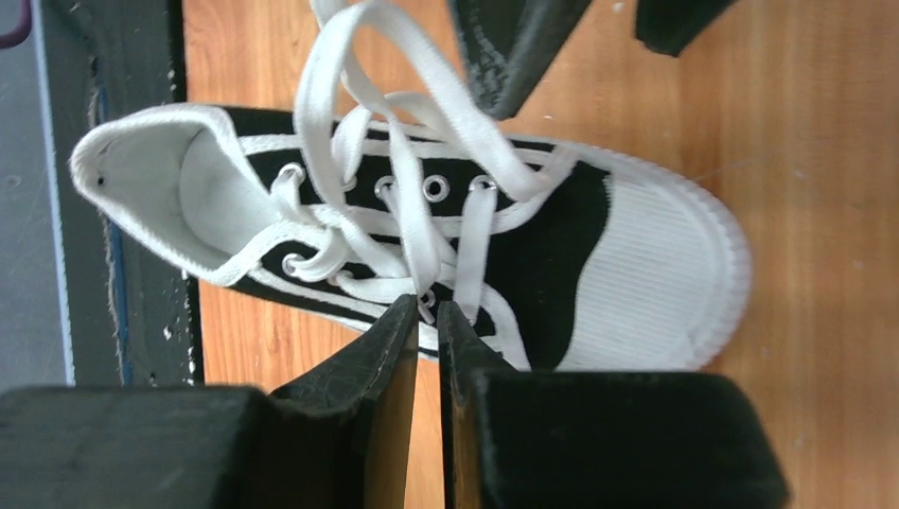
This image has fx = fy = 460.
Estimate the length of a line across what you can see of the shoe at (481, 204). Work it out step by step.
Physical size ≈ 19.6 cm
Endpoints: (184, 104), (747, 295)
Size in pixels = √((747 - 184)² + (295 - 104)²) = 595 px
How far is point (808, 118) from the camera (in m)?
0.15
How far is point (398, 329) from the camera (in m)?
0.12
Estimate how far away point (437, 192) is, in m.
0.14
